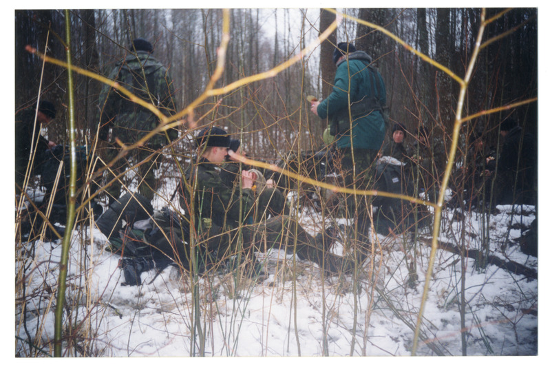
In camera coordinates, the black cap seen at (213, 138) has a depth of 3.04 meters.
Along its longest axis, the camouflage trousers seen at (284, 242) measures 1.01 meters.
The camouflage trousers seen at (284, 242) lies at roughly 2.81 meters from the camera.
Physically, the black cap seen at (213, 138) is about 0.24 meters in length.
